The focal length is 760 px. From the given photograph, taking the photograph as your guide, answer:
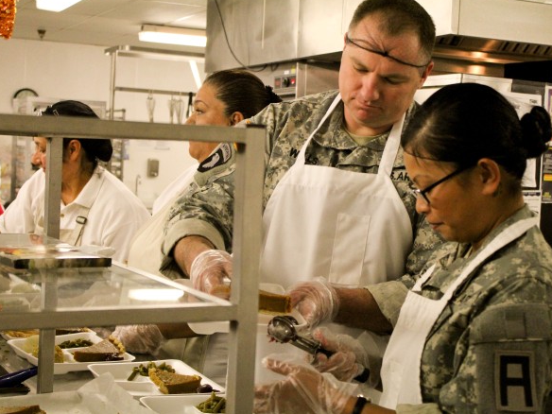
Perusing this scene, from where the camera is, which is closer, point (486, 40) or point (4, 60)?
point (486, 40)

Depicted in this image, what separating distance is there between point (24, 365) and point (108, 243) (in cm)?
134

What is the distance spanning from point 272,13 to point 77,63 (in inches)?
256

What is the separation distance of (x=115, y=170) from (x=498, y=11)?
4747 mm

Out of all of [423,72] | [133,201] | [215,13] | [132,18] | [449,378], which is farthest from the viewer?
[132,18]

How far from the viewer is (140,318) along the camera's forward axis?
889 millimetres

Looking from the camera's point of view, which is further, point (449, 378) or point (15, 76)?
point (15, 76)

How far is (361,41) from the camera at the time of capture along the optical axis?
188 cm

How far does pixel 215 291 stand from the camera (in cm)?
135

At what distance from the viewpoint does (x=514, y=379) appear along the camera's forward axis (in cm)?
124

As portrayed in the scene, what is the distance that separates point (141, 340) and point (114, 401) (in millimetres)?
674

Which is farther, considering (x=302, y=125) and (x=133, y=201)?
(x=133, y=201)

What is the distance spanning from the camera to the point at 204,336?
211 centimetres

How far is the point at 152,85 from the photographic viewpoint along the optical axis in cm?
1142

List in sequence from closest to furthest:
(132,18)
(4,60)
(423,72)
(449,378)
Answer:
(449,378) → (423,72) → (132,18) → (4,60)

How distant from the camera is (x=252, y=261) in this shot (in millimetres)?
987

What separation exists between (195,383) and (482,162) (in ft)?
2.65

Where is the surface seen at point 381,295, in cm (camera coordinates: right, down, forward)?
(25, 21, 182)

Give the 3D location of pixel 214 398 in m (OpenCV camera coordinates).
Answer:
(-0.13, 0.40, 1.57)

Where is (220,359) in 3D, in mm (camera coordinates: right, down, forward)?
(-151, 416, 2060)

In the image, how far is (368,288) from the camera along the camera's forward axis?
1.83 metres

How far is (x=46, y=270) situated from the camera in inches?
42.1

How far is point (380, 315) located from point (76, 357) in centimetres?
78
